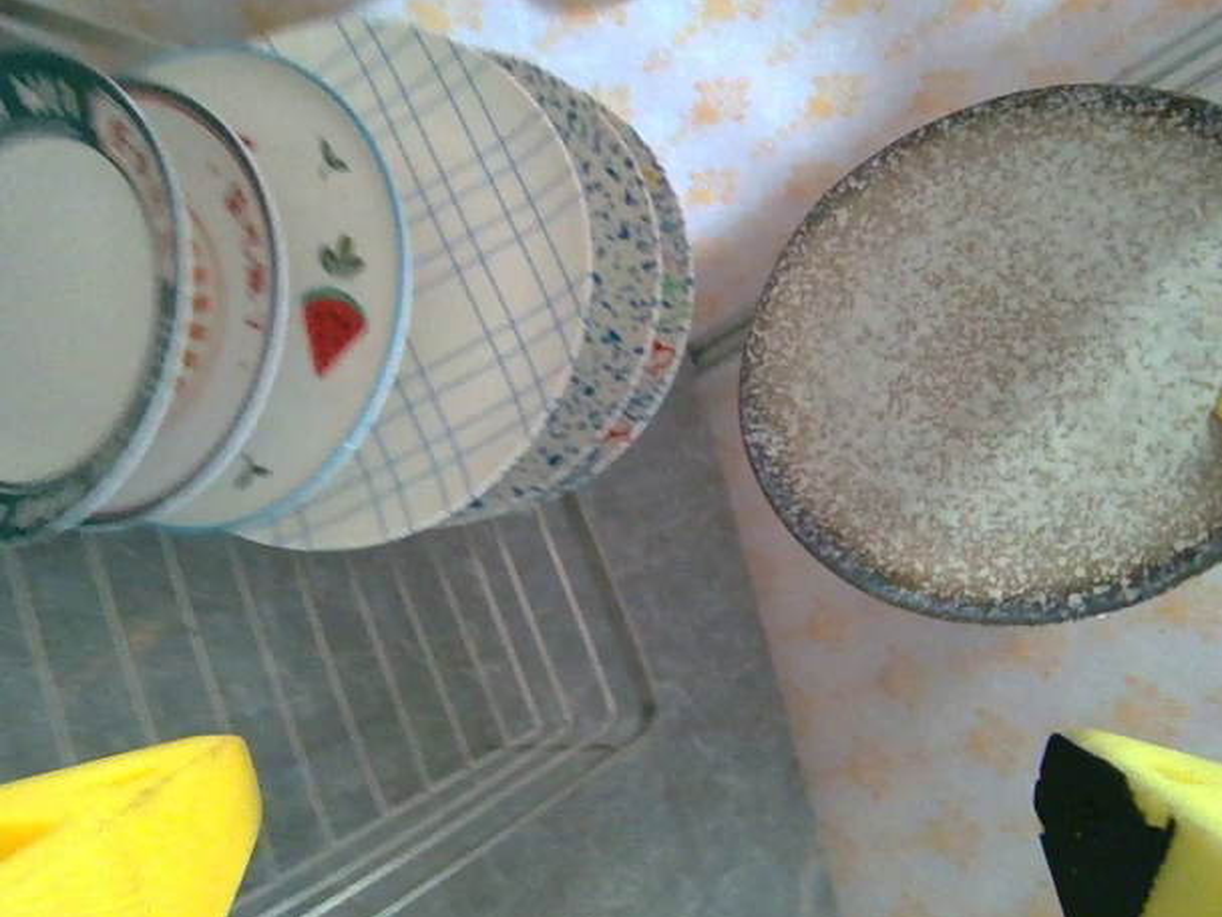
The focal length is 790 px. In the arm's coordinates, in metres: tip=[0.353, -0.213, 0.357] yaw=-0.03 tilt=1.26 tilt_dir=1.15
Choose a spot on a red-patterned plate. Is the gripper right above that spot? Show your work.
Red-patterned plate: pixel (228, 298)
Going straight down, the gripper lands: left of the picture
Offset right in the picture ≈ -0.024 m, after correcting for the viewing angle (in raw pixels, the point is right of the landing spot)
Offset up in the picture ≈ 0.207 m
Picture right, in the arm's axes = (cos(yaw), sin(yaw)) = (cos(-0.03), sin(-0.03)) = (1.000, -0.030)
Picture up, in the arm's axes = (-sin(yaw), cos(yaw)) = (0.030, 1.000)
Move = offset right × picture right + offset up × picture up = -0.024 × (1.000, -0.030) + 0.207 × (0.030, 1.000) = (-0.018, 0.208) m
Goal = tip + move = (0.353, -0.213) + (-0.018, 0.208) = (0.335, -0.005) m
Distance to move = √((-0.018)² + 0.208²) = 0.209 m
Lined up (within 0.02 m)? 0.209 ≥ 0.02, so no
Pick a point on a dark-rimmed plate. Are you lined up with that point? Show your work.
Dark-rimmed plate: pixel (61, 278)
Going straight down, the gripper lands: left of the picture
Offset right in the picture ≈ -0.071 m, after correcting for the viewing angle (in raw pixels, the point is right of the landing spot)
Offset up in the picture ≈ 0.203 m
Picture right, in the arm's axes = (cos(yaw), sin(yaw)) = (cos(-0.03), sin(-0.03)) = (1.000, -0.030)
Picture up, in the arm's axes = (-sin(yaw), cos(yaw)) = (0.030, 1.000)
Move = offset right × picture right + offset up × picture up = -0.071 × (1.000, -0.030) + 0.203 × (0.030, 1.000) = (-0.065, 0.205) m
Goal = tip + move = (0.353, -0.213) + (-0.065, 0.205) = (0.288, -0.008) m
Distance to move = √((-0.065)² + 0.205²) = 0.215 m
Lined up (within 0.02 m)? 0.215 ≥ 0.02, so no
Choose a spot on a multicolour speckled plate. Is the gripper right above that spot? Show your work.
Multicolour speckled plate: pixel (628, 298)
Going straight down, the gripper lands: left of the picture
Offset right in the picture ≈ 0.123 m
Offset up in the picture ≈ 0.277 m
Picture right, in the arm's axes = (cos(yaw), sin(yaw)) = (cos(-0.03), sin(-0.03)) = (1.000, -0.030)
Picture up, in the arm's axes = (-sin(yaw), cos(yaw)) = (0.030, 1.000)
Move = offset right × picture right + offset up × picture up = 0.123 × (1.000, -0.030) + 0.277 × (0.030, 1.000) = (0.131, 0.273) m
Goal = tip + move = (0.353, -0.213) + (0.131, 0.273) = (0.484, 0.060) m
Distance to move = √(0.131² + 0.273²) = 0.303 m
Lined up (within 0.02 m)? 0.303 ≥ 0.02, so no
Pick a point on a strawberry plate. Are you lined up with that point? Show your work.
Strawberry plate: pixel (332, 298)
Going straight down, the gripper lands: left of the picture
Offset right in the picture ≈ 0.008 m
Offset up in the picture ≈ 0.225 m
Picture right, in the arm's axes = (cos(yaw), sin(yaw)) = (cos(-0.03), sin(-0.03)) = (1.000, -0.030)
Picture up, in the arm's axes = (-sin(yaw), cos(yaw)) = (0.030, 1.000)
Move = offset right × picture right + offset up × picture up = 0.008 × (1.000, -0.030) + 0.225 × (0.030, 1.000) = (0.015, 0.225) m
Goal = tip + move = (0.353, -0.213) + (0.015, 0.225) = (0.368, 0.012) m
Distance to move = √(0.015² + 0.225²) = 0.225 m
Lined up (within 0.02 m)? 0.225 ≥ 0.02, so no
